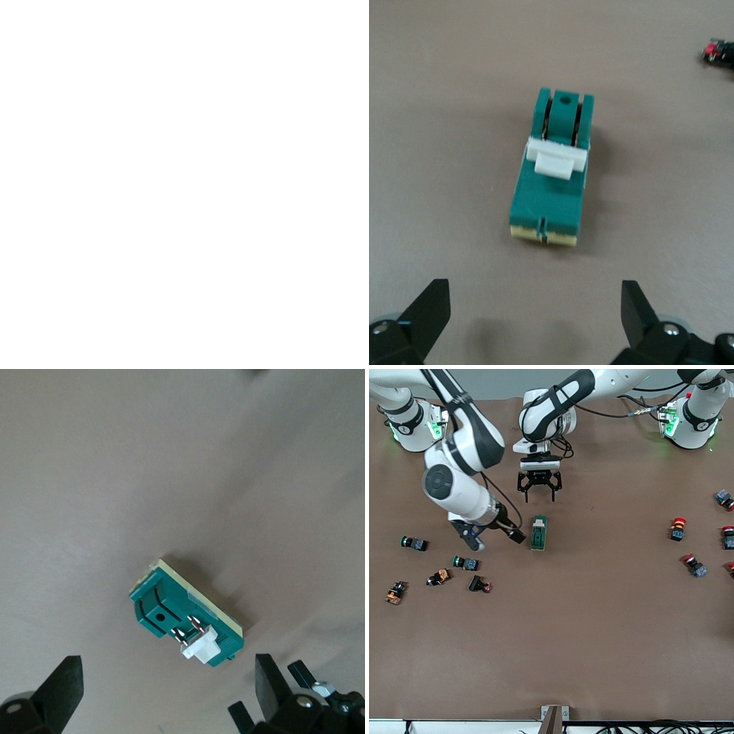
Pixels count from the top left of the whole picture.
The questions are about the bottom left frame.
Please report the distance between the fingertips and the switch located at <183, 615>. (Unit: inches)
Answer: It measures 3.9 in.
